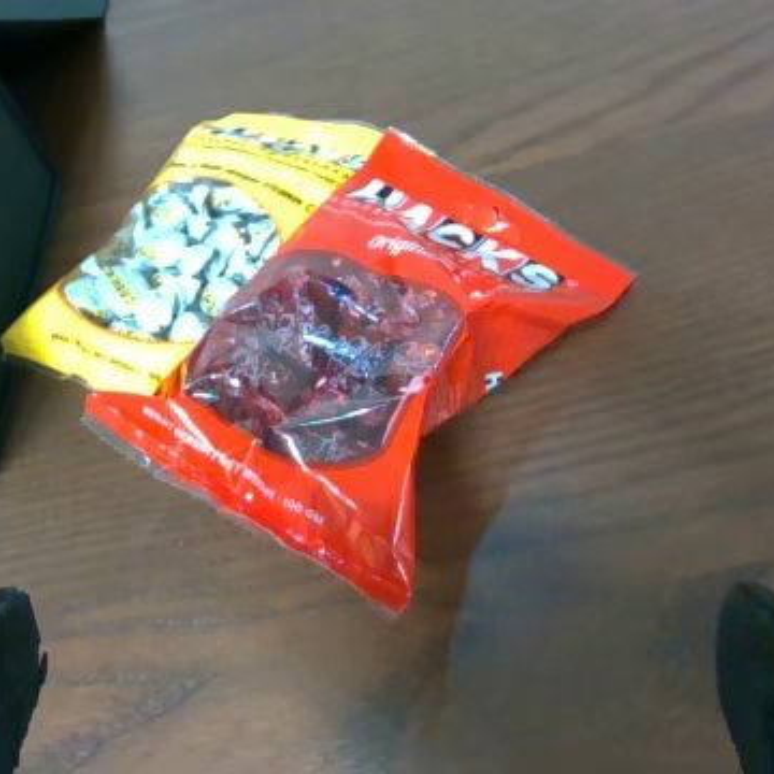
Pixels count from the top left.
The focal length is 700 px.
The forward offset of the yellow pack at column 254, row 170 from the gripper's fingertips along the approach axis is 22.4 cm.
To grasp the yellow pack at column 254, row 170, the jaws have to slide left.
